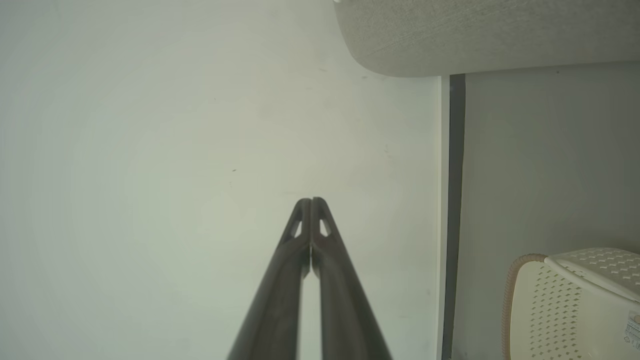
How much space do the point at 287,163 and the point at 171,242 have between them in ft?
1.083

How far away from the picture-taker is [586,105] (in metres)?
0.329

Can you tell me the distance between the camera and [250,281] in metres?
0.641

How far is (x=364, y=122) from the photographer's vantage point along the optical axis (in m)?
0.567

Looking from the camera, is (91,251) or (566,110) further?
(91,251)

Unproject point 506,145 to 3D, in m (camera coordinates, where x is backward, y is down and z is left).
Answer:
(-0.471, -0.104, -0.364)

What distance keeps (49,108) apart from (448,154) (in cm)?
87.8

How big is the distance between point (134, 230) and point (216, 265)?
0.650 ft

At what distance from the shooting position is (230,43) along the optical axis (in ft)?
1.547

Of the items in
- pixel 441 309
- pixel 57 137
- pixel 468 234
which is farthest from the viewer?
pixel 441 309

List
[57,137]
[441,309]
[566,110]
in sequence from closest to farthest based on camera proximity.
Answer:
[566,110], [57,137], [441,309]

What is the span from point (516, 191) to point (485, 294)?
26.7 cm

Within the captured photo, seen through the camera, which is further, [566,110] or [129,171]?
[129,171]

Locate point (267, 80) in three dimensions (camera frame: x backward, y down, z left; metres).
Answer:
(-0.503, -0.244, 0.108)

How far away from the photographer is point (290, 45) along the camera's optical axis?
491 millimetres

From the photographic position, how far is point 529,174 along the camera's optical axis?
1.425ft

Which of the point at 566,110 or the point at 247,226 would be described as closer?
the point at 566,110

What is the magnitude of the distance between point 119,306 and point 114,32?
615 mm

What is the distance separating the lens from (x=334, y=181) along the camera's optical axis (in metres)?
0.598

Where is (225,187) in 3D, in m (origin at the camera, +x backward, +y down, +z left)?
(-0.556, -0.026, 0.215)

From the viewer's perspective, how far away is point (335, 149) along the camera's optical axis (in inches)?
22.60

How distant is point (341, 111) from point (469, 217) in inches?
15.72

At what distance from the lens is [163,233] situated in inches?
22.20
